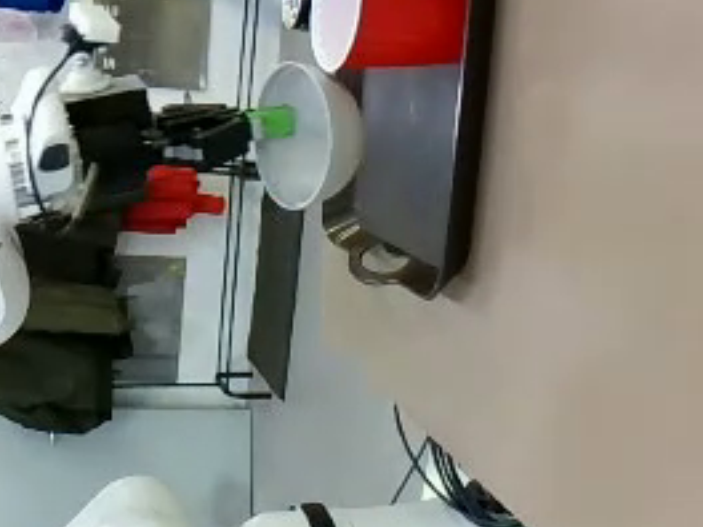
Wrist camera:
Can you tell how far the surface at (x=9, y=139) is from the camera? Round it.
Roughly 63 cm from the viewpoint.
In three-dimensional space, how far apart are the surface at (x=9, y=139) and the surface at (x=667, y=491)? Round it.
approx 47 cm
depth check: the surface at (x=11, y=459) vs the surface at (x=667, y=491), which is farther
The surface at (x=11, y=459), it's more distant.
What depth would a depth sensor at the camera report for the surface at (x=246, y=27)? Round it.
463 cm or so.
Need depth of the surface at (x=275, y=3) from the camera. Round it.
About 463 cm.
